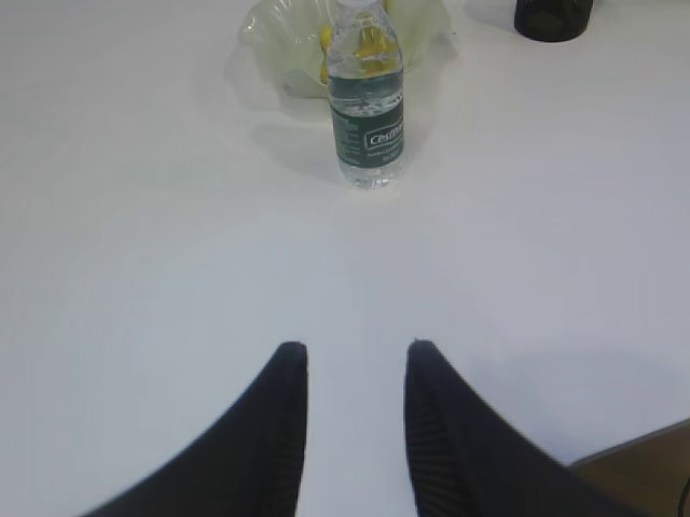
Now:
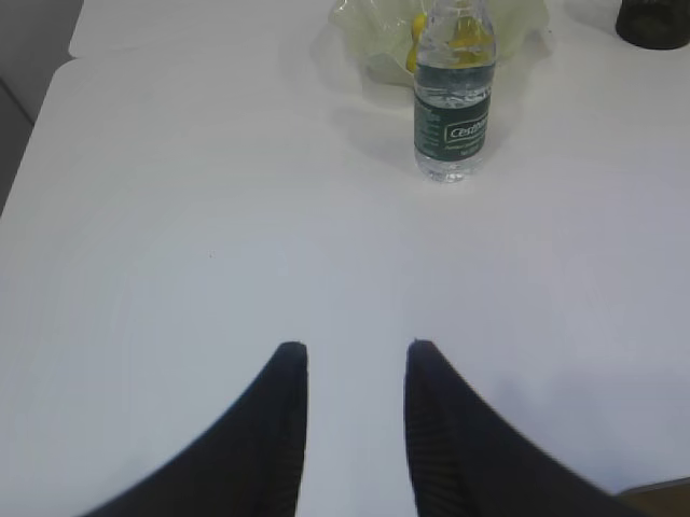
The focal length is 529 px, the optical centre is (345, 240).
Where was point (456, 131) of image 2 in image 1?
[375, 138]
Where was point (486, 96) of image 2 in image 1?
[399, 102]
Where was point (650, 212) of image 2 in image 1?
[565, 196]
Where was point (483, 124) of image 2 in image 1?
[400, 128]
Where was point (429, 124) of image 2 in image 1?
[348, 134]
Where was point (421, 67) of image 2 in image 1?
[333, 79]
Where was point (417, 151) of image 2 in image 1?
[341, 161]
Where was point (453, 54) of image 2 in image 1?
[361, 64]
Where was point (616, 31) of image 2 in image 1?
[514, 28]
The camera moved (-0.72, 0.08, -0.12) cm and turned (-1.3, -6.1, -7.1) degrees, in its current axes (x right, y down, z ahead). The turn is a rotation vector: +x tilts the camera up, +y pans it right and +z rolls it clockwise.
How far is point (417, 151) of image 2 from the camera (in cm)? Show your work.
In image 1: (341, 161)
Lens distortion: small
With the camera's turn undone = (341, 161) rotated by (1.3, 6.1, 7.1) degrees = (408, 152)
Shift in x = 408 - 417 = -9 px, too small to triangulate
Depth by eye ~ 41.5 cm
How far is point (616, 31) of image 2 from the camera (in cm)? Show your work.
In image 1: (514, 28)
Lens distortion: small
With the camera's turn undone = (514, 28) rotated by (1.3, 6.1, 7.1) degrees = (608, 32)
Shift in x = 608 - 616 = -8 px, too small to triangulate
Depth by eye ~ 52.8 cm
